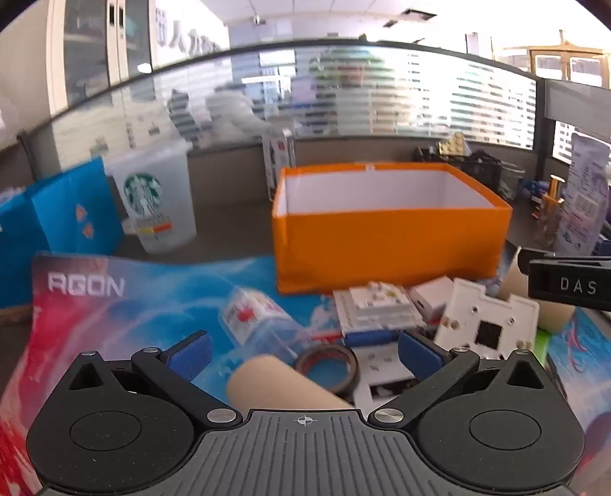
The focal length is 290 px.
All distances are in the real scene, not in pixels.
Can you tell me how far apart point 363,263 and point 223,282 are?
0.180 meters

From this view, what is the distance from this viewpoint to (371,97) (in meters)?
0.504

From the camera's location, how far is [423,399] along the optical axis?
0.217 ft

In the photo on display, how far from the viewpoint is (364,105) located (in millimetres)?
514

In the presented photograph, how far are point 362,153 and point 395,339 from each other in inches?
17.84

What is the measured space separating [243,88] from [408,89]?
340 millimetres

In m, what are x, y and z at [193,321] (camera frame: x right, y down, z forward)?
(-0.131, 0.067, 0.306)

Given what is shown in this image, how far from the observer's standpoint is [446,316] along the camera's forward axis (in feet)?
0.671

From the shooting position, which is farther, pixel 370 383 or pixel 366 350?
pixel 366 350

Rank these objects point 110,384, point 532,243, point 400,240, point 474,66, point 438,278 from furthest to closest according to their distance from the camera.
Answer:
point 474,66 → point 532,243 → point 438,278 → point 400,240 → point 110,384

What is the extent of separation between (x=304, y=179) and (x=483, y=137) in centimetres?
46.5

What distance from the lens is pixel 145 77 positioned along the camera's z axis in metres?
0.444

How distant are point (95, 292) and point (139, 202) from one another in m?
0.156

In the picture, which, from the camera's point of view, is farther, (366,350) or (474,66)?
(474,66)

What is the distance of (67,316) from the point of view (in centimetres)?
29.8

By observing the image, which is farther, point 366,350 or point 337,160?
point 337,160

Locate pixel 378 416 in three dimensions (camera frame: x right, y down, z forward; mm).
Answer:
(17, 37, 60)

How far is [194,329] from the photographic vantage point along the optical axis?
296 mm

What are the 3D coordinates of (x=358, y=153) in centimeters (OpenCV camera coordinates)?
(10.9, -23.3, 56.9)

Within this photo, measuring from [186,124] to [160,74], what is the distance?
0.455ft

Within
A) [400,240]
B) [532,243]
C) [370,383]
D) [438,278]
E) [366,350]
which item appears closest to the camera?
[370,383]

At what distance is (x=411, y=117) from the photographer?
0.526 meters

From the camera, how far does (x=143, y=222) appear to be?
411 millimetres
